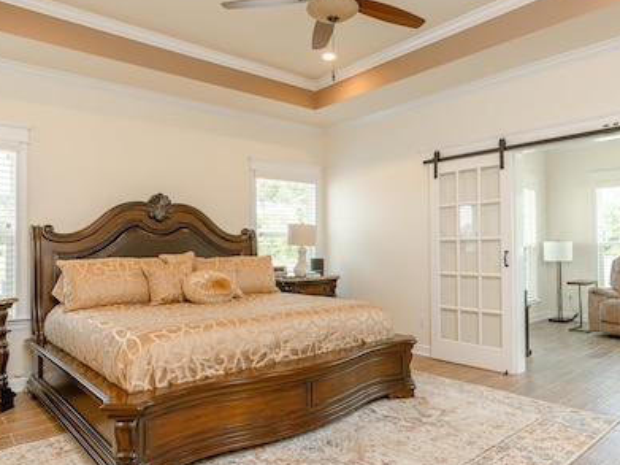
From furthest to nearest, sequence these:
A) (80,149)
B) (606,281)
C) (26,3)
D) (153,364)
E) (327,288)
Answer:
(606,281) → (327,288) → (80,149) → (26,3) → (153,364)

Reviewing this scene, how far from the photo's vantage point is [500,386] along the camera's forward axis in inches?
152

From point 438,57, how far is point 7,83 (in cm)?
373

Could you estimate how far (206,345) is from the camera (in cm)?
270

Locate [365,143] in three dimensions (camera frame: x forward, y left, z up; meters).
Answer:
(5.82, -0.72, 1.11)

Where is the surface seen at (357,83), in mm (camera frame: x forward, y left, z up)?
(4932, -524, 1578)

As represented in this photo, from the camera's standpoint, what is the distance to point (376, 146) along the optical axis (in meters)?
5.65

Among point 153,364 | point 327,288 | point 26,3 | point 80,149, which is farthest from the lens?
point 327,288

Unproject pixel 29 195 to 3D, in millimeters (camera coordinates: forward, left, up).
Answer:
(4359, 2423, 316)

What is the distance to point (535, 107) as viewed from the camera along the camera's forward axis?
4047mm

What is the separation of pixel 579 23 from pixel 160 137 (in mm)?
3970

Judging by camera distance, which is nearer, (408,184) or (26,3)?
(26,3)

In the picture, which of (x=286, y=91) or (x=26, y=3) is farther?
(x=286, y=91)

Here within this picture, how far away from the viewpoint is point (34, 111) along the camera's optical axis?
4.40m

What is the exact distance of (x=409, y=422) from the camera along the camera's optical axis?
3.11 metres

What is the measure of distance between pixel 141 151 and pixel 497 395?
160 inches

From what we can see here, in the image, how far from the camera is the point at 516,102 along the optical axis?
13.8 feet

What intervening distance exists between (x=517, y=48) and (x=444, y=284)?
7.88 ft

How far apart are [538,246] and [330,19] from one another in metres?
5.82

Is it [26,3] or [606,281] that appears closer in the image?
[26,3]

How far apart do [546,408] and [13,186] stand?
4720mm

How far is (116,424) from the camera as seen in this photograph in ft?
7.64

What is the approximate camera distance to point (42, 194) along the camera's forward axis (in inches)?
174
